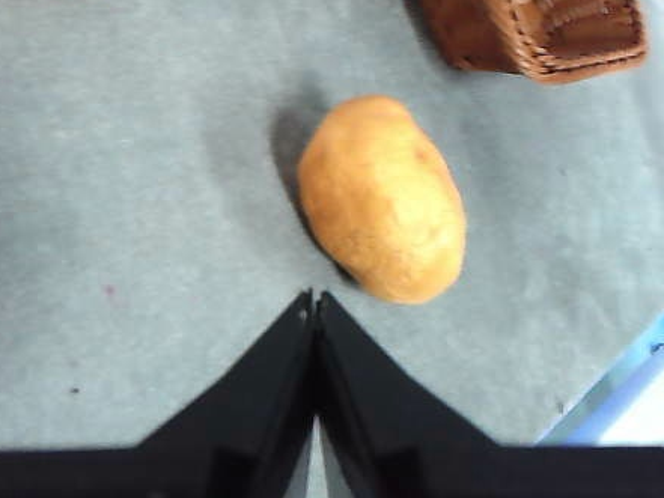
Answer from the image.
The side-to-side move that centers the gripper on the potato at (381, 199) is 27 mm to the right.
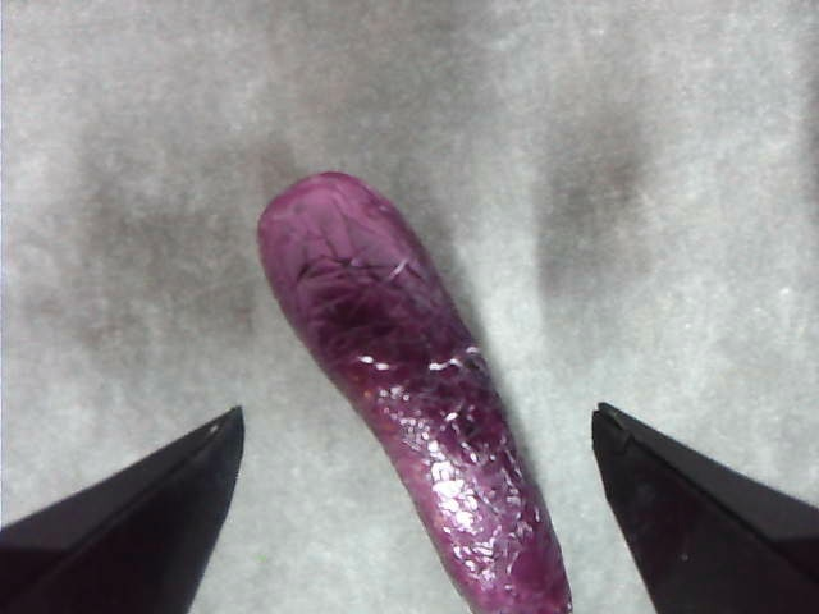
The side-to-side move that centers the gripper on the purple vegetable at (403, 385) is 4 mm to the left.
